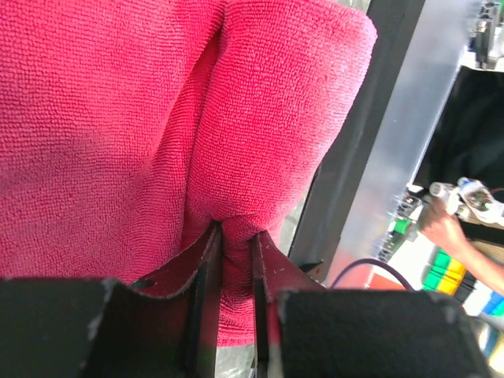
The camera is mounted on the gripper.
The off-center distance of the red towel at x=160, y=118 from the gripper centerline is 2.9 centimetres to the left.
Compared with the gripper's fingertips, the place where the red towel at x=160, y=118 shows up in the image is higher.
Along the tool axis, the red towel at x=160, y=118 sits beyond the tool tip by 1.4 centimetres.
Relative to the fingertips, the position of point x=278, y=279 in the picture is lower.
